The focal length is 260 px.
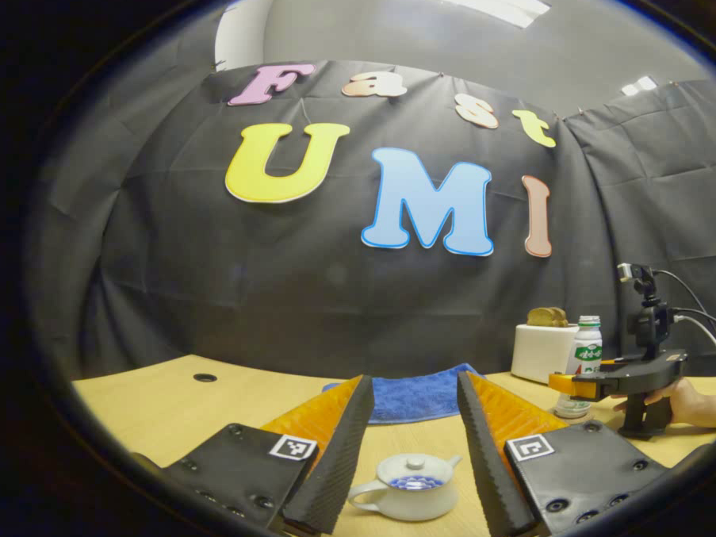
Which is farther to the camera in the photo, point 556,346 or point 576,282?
point 576,282

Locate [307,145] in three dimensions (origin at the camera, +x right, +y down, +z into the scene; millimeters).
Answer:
(-168, -397, 658)

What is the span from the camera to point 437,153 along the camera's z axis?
2.230 ft

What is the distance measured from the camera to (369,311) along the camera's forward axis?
605mm

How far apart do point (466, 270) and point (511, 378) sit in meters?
0.359

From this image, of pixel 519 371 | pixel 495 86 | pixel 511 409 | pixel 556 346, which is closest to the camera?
pixel 511 409

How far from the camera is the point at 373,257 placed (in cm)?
61.4

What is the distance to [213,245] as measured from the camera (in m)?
0.602

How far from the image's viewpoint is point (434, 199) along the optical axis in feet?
2.091

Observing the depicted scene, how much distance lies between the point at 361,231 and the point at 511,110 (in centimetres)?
93.3

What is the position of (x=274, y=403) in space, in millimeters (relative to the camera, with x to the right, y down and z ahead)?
(-180, 290, 417)

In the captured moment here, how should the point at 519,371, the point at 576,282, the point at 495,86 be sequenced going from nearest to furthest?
the point at 519,371, the point at 576,282, the point at 495,86

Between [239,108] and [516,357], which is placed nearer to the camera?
[516,357]

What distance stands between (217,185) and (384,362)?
70.4 centimetres

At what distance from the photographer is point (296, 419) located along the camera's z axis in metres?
0.092

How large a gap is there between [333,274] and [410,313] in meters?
0.214

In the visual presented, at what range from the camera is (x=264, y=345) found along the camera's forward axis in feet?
1.953

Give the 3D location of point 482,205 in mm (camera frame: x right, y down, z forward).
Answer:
(343, -205, 642)

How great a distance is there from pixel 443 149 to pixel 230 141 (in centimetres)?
68.0

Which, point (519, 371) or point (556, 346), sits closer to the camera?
point (556, 346)

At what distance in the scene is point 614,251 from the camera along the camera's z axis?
0.569 m

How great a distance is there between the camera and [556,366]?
1.327ft

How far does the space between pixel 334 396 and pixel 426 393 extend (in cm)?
39.7
